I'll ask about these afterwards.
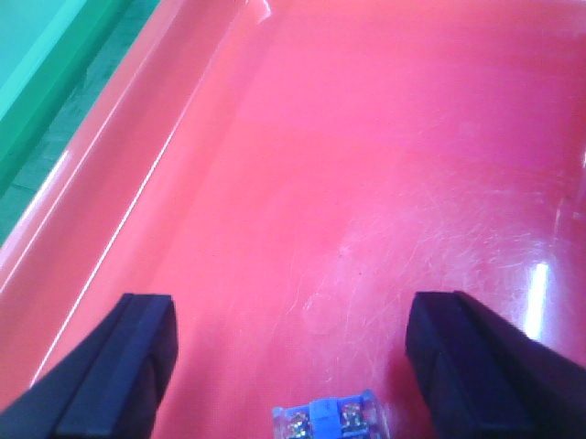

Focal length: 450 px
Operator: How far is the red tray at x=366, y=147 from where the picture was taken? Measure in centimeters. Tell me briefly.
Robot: Close to 18 centimetres.
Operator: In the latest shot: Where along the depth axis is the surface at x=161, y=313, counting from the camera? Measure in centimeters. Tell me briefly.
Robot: Estimated at 10 centimetres.
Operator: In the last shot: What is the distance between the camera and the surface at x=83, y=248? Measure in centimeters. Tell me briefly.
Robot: 19 centimetres, roughly.
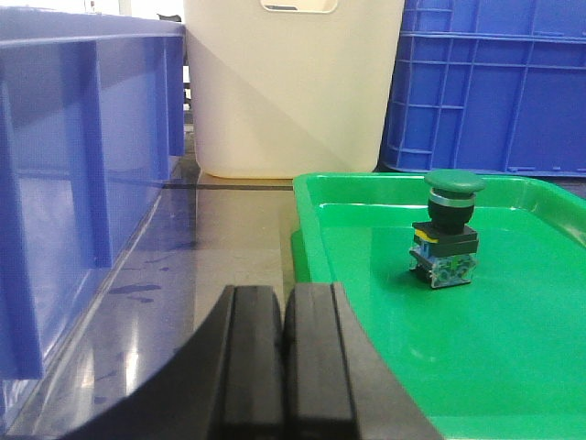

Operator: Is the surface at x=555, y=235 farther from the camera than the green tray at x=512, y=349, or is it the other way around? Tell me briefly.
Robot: The surface at x=555, y=235, I'd say.
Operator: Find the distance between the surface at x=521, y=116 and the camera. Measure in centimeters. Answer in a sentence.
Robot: That's 54 centimetres.
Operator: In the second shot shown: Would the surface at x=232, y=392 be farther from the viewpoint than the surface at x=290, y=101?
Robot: no
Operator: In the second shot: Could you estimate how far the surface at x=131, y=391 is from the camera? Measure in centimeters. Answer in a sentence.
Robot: Its depth is about 22 centimetres.
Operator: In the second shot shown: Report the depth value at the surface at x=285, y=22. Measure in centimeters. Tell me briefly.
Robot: 46 centimetres or so.
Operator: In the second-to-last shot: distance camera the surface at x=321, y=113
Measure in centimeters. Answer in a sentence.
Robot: I'd say 19 centimetres.
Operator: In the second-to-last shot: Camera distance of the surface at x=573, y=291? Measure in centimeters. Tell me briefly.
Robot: Roughly 14 centimetres.
